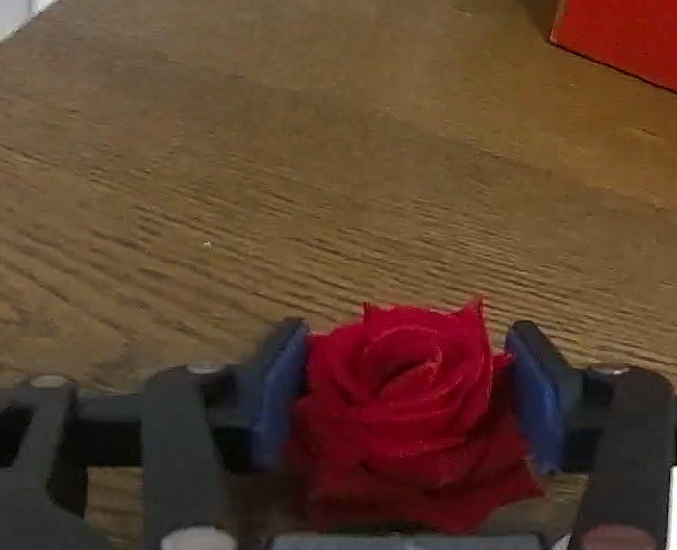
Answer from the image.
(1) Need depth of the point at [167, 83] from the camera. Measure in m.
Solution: 0.251m
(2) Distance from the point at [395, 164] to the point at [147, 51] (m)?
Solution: 0.107m
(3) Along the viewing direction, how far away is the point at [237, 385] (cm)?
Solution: 11.3cm
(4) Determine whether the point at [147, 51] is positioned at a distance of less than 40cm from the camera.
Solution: Yep
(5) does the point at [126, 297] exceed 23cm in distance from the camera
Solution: Nope
